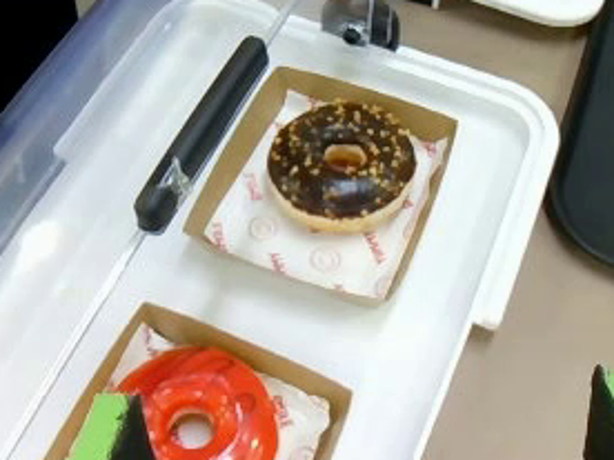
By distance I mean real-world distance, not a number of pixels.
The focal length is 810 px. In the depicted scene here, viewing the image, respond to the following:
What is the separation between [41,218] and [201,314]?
0.127 m

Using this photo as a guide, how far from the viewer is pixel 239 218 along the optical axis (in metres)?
0.505

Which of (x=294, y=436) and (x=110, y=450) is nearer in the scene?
(x=110, y=450)

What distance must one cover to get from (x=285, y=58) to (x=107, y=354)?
0.251m

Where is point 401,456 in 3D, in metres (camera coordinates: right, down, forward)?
(0.051, 0.125, 0.430)

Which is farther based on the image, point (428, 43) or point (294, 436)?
point (428, 43)

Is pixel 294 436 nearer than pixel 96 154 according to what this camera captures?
Yes

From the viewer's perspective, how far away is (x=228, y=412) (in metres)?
0.412

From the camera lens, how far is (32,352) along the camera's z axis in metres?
0.467

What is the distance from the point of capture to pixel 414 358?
0.461 m

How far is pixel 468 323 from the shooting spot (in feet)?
1.497

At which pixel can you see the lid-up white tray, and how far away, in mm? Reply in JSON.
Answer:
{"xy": [503, 198], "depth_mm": 514}

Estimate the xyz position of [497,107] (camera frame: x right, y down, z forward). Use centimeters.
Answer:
(13.1, -8.3, 53.8)

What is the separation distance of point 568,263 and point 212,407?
0.242m

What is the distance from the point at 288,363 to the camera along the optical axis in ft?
1.411

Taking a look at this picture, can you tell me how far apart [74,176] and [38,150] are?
0.107ft

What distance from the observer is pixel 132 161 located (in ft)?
1.758

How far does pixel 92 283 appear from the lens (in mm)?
491
